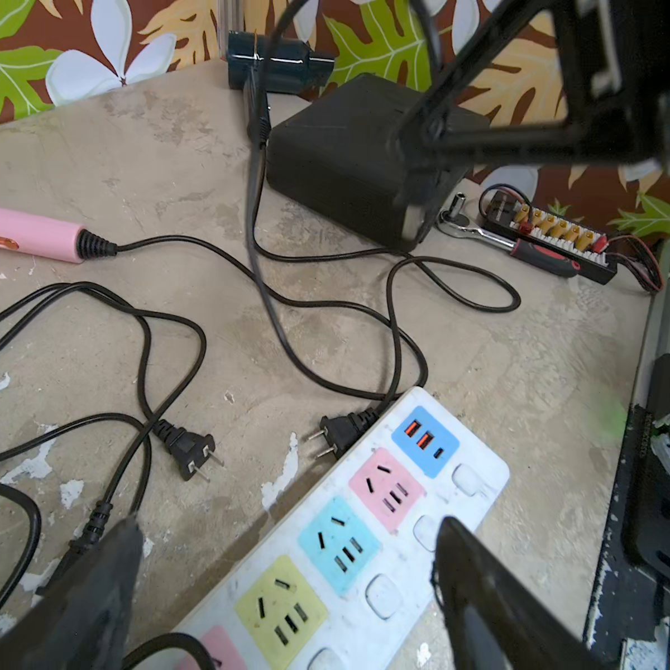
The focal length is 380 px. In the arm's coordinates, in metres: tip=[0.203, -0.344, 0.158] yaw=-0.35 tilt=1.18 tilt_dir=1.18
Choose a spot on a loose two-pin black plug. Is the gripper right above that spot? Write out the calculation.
Loose two-pin black plug: pixel (340, 431)
Spot straight below the gripper: (266, 604)
Gap right in the picture ≈ 0.048 m
Gap up in the picture ≈ 0.094 m
Picture right, in the arm's axes = (cos(yaw), sin(yaw)) = (cos(-0.35), sin(-0.35)) = (0.939, -0.343)
Picture up, in the arm's axes = (-sin(yaw), cos(yaw)) = (0.343, 0.939)
Move = gap right · picture right + gap up · picture up = 0.048 · (0.939, -0.343) + 0.094 · (0.343, 0.939) = (0.077, 0.072) m
New position = tip + move = (0.203, -0.344) + (0.077, 0.072) = (0.280, -0.272) m
Distance to move = √(0.077² + 0.072²) = 0.105 m
Lined up (within 0.02 m)? 0.105 ≥ 0.02, so no
